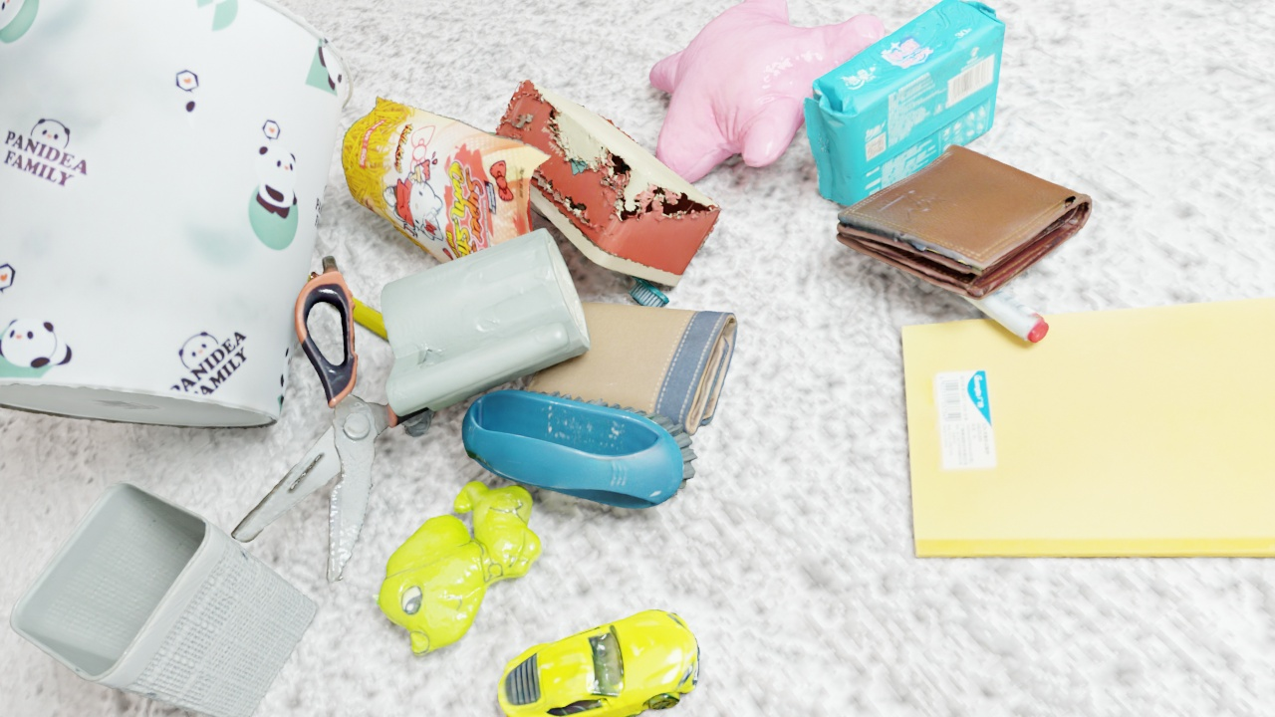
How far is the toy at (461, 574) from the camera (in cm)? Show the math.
Endpoints: (396, 624), (529, 491)
Physical size ≈ 10.8 cm
Apparent size = √((529 - 396)² + (624 - 491)²) = 188 px
Focal length ≈ 910 px
Depth = focal length · physical size / apparent size = 910 · 10.8 / 188 = 52.3 cm
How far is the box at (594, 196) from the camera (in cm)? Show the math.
Endpoints: (503, 116), (690, 261)
Physical size ≈ 16.1 cm
Apparent size = √((690 - 503)² + (261 - 116)²) = 237 px
Depth = focal length · physical size / apparent size = 910 · 16.1 / 237 = 61.8 cm
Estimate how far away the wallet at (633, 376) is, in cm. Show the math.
Endpoints: (534, 374), (710, 422)
Physical size ≈ 11.3 cm
Apparent size = √((710 - 534)² + (422 - 374)²) = 182 px
Depth = focal length · physical size / apparent size = 910 · 11.3 / 182 = 56.5 cm
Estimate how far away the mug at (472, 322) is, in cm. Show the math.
Endpoints: (385, 387), (585, 316)
Physical size ≈ 12.4 cm
Apparent size = √((585 - 385)² + (387 - 316)²) = 212 px
Depth = focal length · physical size / apparent size = 910 · 12.4 / 212 = 53.2 cm
